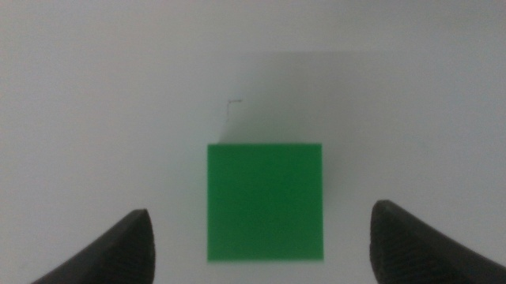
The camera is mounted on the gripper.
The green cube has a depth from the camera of 6 inches.
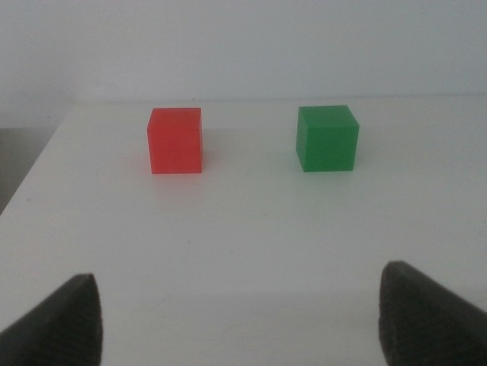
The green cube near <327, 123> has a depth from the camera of 18 inches.
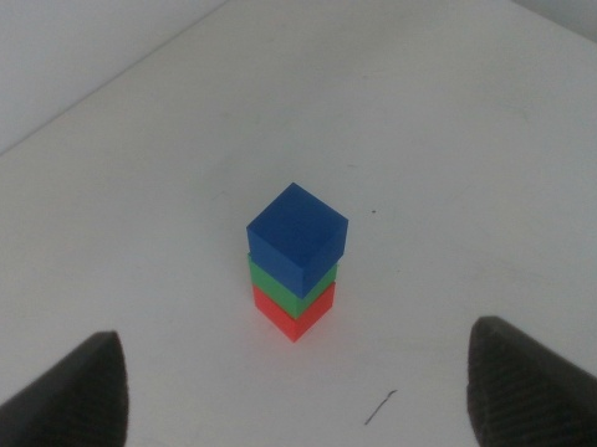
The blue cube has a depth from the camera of 15 inches.
